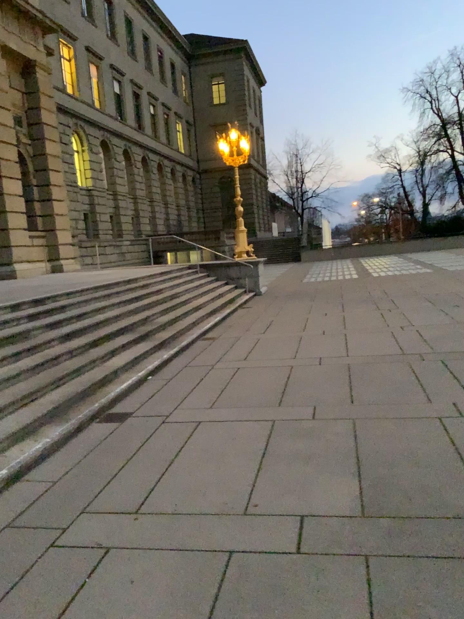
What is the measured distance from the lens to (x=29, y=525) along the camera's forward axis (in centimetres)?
337

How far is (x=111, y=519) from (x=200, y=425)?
165 centimetres

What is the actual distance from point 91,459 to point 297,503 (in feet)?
6.17

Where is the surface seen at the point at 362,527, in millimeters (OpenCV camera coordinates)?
(768, 1309, 3002)

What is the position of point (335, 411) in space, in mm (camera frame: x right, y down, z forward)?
(1004, 1036, 4918)

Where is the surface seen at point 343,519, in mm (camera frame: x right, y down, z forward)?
(676, 1308, 3100)

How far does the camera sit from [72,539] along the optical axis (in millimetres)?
3154

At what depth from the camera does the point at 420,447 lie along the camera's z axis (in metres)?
3.97

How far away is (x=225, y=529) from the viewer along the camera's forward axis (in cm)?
312

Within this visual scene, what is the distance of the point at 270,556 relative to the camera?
2.81m

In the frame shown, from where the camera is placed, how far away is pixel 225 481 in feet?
12.3

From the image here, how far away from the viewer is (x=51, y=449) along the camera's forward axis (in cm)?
455

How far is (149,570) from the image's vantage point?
2787 millimetres

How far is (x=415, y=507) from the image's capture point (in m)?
3.15
